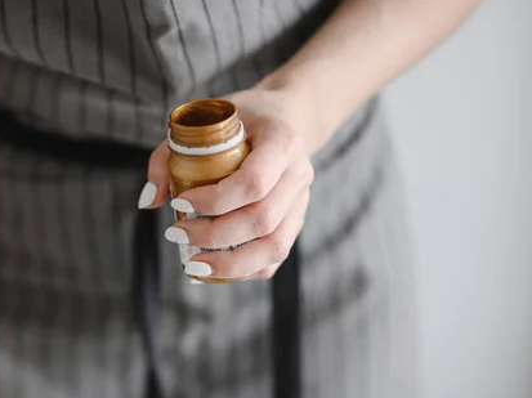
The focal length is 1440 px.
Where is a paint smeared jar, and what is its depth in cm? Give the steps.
Location: (204, 153)
Edge pixels: (190, 277), (210, 99)
Size in pixels = sqrt((210 - 190)^2 + (277 - 99)^2) = 179 px
True size: about 7.5 cm
Depth = focal length * true size / size in pixels = 1440 * 7.5 / 179 = 60.3 cm
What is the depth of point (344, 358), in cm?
88.5
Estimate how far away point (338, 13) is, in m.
0.746
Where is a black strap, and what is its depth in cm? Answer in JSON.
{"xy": [148, 323], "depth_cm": 87.5}
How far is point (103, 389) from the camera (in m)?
0.901
